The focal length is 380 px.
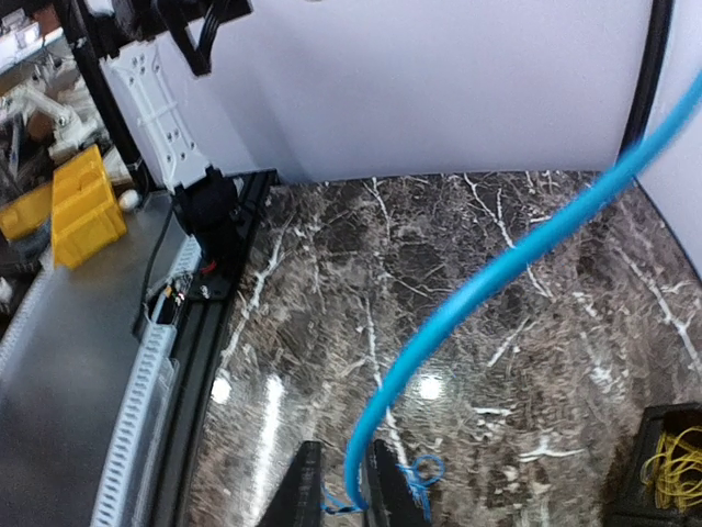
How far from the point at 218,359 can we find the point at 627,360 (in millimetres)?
507

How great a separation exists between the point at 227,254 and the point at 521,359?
0.425 m

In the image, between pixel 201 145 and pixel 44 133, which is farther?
pixel 44 133

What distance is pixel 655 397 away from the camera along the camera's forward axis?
1.022ft

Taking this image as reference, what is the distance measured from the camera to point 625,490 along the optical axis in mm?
236

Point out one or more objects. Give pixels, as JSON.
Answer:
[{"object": "blue cable", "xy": [504, 264]}]

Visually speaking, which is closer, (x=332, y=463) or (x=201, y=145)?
(x=332, y=463)

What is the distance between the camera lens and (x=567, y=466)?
0.295m

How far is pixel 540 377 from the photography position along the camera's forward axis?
1.201 feet

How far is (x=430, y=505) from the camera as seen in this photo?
0.300 m

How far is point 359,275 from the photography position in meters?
0.505

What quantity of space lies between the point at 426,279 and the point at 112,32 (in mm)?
497

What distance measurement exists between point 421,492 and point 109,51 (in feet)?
1.898

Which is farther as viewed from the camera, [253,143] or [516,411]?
[253,143]

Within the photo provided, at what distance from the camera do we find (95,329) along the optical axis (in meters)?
0.498

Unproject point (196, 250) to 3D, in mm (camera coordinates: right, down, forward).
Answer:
(-235, -22, 585)

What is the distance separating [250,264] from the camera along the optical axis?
1.803 feet

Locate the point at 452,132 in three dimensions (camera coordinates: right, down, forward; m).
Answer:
(0.200, -0.237, 0.626)
